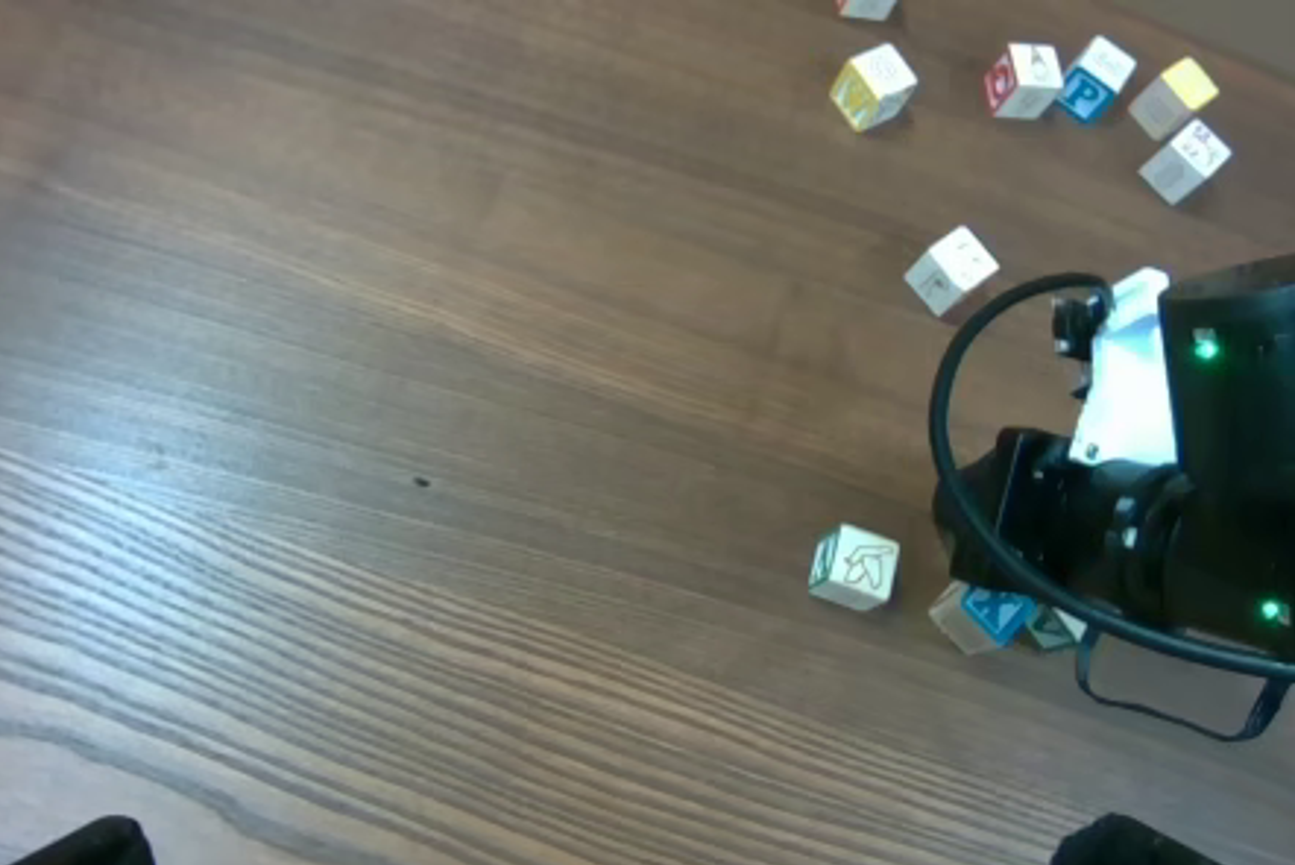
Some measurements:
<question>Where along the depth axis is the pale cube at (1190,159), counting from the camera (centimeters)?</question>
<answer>It's about 55.1 cm away.</answer>
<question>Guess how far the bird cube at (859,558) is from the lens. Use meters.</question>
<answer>I'd estimate 0.441 m.</answer>
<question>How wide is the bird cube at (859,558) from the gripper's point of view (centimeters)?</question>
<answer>Something like 3.7 cm.</answer>
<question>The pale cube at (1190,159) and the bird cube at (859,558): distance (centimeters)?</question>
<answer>I get 33.8 cm.</answer>
